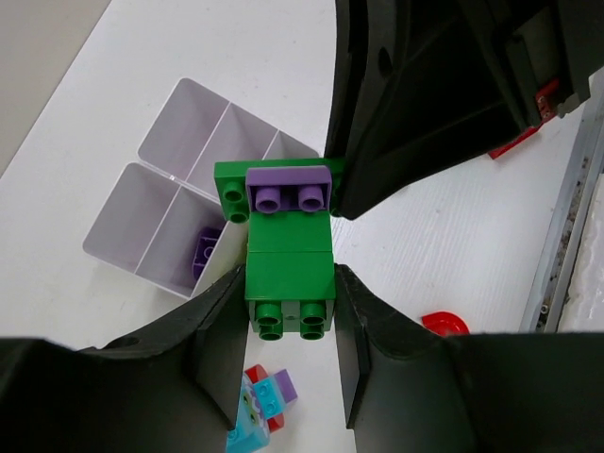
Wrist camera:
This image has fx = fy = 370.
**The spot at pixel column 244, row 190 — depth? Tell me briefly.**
About 16.0cm from the camera.

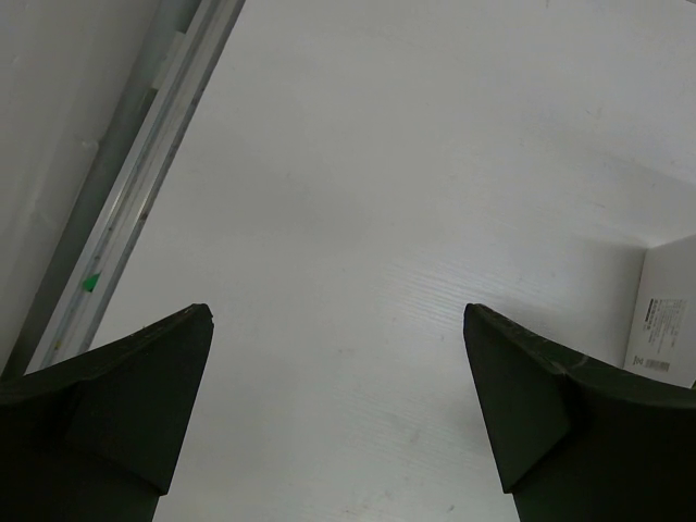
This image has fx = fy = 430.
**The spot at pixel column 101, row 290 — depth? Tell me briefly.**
About 37.1cm from the camera.

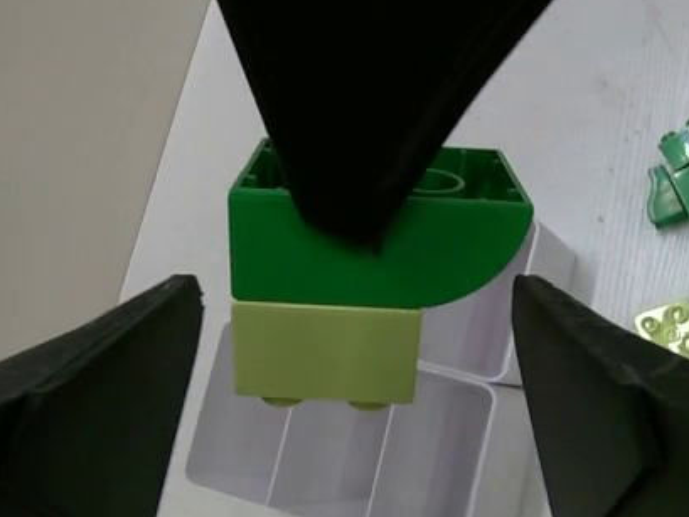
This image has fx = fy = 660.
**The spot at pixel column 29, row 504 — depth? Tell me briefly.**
About 8.3cm from the camera.

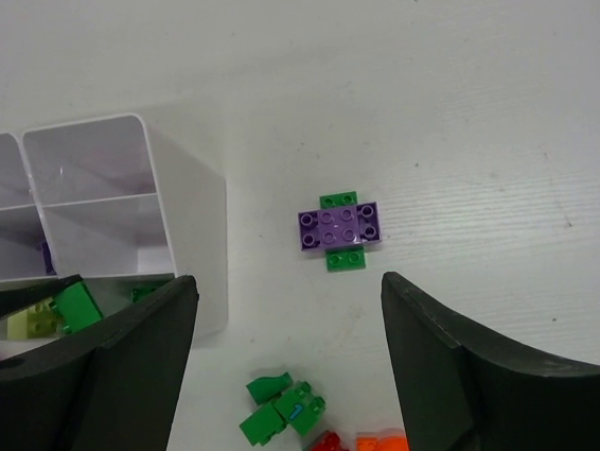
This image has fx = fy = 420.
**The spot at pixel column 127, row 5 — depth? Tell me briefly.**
About 44.8cm from the camera.

